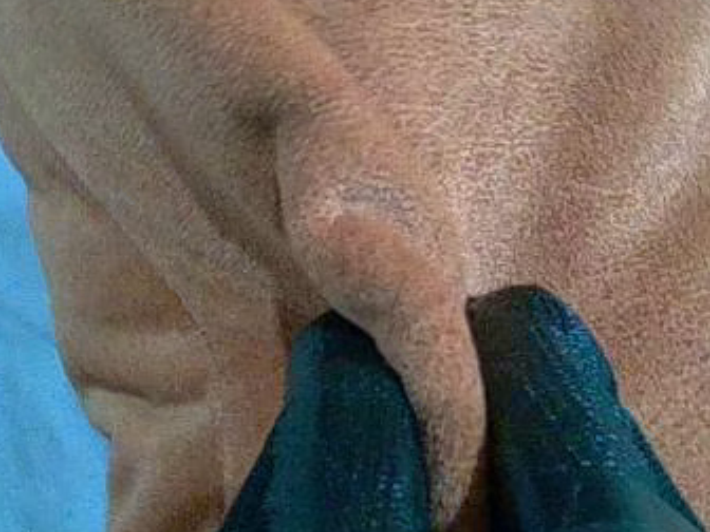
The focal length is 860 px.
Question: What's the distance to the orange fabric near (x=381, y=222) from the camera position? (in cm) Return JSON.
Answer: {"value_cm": 7.6}

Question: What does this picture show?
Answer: A close-up of orange-brown, towel-like fabric with a raised fold between dark teal gripper fingers, and a bit of blue surface at the left edge.

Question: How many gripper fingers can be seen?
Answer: Two fingers.

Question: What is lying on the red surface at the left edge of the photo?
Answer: The surface at the left edge is blue, not red, and the orange-brown fabric is next to it.

